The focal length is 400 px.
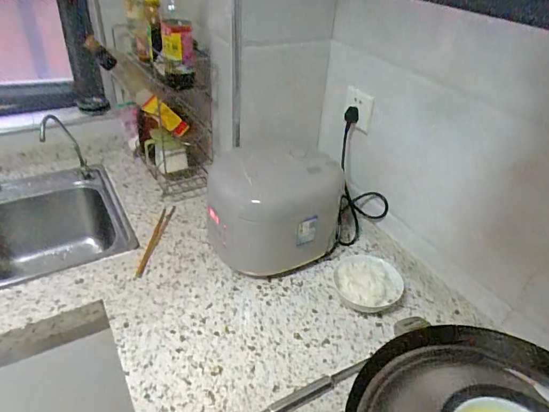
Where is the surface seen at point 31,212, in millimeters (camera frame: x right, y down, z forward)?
(-644, 16, 1064)

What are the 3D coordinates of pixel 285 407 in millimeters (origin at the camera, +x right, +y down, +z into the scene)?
(17, 304, 606)

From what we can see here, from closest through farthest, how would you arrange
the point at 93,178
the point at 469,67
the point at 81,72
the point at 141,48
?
the point at 469,67 → the point at 141,48 → the point at 93,178 → the point at 81,72

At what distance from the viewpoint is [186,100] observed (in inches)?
35.14

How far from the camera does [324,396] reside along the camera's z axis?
24.71 inches

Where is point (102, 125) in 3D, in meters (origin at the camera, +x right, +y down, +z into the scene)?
(-0.484, -0.228, 1.134)

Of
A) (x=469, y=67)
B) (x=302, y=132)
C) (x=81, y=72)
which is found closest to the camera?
(x=469, y=67)

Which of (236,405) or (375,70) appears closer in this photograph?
(236,405)

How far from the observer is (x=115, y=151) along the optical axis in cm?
115.9

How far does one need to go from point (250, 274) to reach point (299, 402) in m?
0.27

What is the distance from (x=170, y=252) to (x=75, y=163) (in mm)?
429

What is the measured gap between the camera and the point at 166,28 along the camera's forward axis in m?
0.80

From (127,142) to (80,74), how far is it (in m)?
0.24

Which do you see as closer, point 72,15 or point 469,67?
point 469,67

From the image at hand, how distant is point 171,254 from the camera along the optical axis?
856 mm

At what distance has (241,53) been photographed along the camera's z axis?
956mm

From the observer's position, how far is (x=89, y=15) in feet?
3.41

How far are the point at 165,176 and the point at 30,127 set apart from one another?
1.244ft

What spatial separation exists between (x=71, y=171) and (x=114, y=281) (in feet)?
1.32

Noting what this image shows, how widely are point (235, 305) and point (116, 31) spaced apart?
73.7 cm

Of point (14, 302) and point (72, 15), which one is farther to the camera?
point (72, 15)

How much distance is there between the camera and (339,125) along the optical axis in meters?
1.17

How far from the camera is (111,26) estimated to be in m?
1.00
